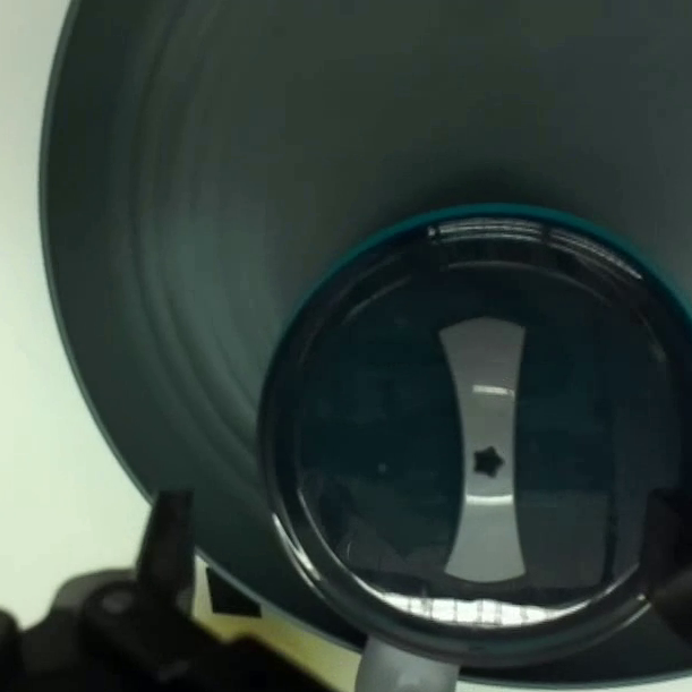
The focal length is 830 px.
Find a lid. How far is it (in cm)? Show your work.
Pixel: (493, 400)
Edges: (359, 625), (614, 244)
Apparent span = sqrt((614 - 359)^2 + (625 - 244)^2) = 458 px
Real span: about 11.3 cm
Depth = focal length * real span / apparent span = 830 * 11.3 / 458 = 20.5 cm
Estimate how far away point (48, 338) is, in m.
0.271
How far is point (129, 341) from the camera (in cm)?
24.0
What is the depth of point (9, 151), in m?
0.251
